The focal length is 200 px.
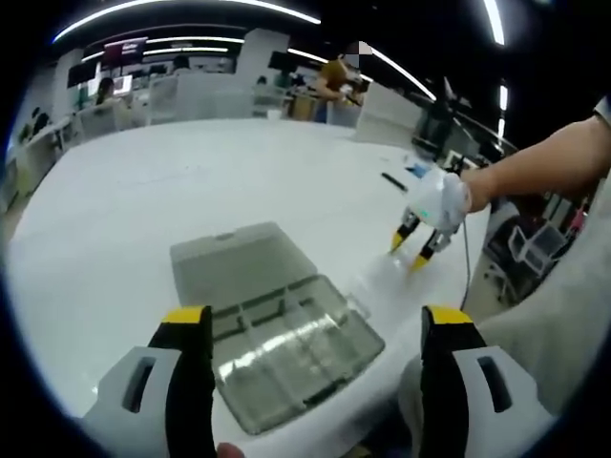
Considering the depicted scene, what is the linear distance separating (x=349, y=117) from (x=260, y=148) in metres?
1.04

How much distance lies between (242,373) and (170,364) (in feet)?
0.27

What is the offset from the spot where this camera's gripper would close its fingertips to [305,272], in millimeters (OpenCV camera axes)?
(-8, 12, 128)

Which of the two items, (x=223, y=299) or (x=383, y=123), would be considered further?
(x=383, y=123)

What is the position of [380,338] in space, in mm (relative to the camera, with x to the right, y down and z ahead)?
(70, 123, 182)

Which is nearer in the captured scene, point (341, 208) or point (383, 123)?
point (341, 208)

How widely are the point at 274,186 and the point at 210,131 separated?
50.7 centimetres

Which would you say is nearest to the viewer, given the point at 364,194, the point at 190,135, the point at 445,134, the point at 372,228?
the point at 372,228

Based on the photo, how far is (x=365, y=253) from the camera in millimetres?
355

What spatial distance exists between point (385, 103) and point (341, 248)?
1.13 m

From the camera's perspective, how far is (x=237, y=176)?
45.1 centimetres

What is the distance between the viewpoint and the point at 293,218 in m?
0.38

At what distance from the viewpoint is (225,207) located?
0.36 metres

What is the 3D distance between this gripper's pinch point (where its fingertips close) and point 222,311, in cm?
10.5

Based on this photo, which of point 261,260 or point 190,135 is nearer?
point 261,260

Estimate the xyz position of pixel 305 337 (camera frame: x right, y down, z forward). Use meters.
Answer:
(-0.010, 0.135, 0.212)

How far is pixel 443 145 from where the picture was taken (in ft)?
5.77

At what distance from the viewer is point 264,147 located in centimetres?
64.8

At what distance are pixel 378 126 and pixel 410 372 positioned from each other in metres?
1.28

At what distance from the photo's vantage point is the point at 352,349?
8.25 inches

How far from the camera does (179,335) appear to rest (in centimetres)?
6.5

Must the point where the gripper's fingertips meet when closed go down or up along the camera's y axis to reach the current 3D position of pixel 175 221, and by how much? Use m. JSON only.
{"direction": "up", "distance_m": 0.052}

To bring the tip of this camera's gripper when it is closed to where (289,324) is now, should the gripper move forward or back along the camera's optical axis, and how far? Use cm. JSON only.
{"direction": "forward", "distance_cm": 9.6}

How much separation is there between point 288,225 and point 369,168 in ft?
1.68

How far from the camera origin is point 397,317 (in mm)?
260

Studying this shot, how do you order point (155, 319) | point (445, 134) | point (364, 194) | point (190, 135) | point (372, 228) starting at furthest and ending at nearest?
point (445, 134) → point (190, 135) → point (364, 194) → point (372, 228) → point (155, 319)

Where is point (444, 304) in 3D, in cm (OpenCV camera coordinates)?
(23.9, 15.1, 29.4)
